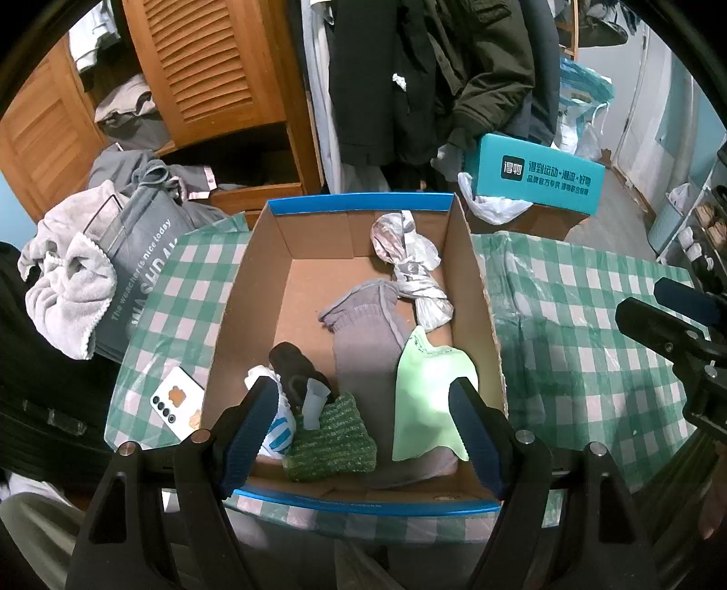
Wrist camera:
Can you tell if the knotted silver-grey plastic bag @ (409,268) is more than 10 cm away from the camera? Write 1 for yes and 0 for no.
1
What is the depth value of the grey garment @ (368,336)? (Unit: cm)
26.7 cm, roughly.
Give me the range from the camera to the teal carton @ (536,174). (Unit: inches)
The camera is 18.1 in from the teal carton @ (536,174).
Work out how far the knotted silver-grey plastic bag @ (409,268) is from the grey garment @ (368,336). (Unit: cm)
Looks like 9.8 cm.
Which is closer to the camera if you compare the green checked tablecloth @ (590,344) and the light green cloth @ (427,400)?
the light green cloth
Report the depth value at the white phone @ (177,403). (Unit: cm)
The white phone @ (177,403) sits about 29.4 cm away.
